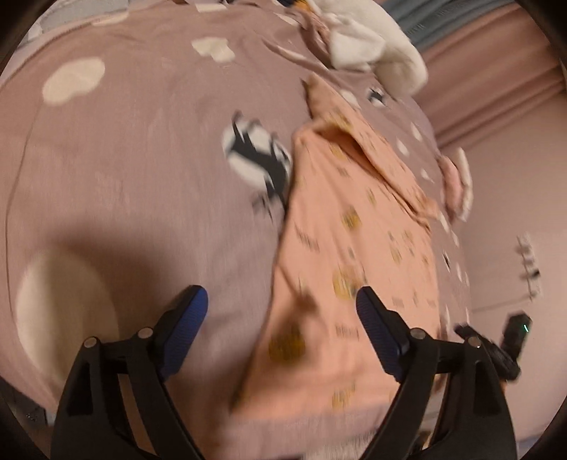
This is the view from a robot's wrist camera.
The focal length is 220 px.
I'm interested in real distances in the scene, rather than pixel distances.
Q1. Pixel (364,78) and pixel (216,124): distance? Round it.
A1. 0.54 metres or so.

Q2. What distance separates pixel (249,133) from the camera? Round it.
A2. I'd say 0.17 metres.

Q3. For this image, determine the depth of pixel (266,224). Round it.
A3. That's 0.15 metres.

Q4. Pixel (364,78) or pixel (216,124): which one is nearer the camera?
A4. That would be pixel (216,124).

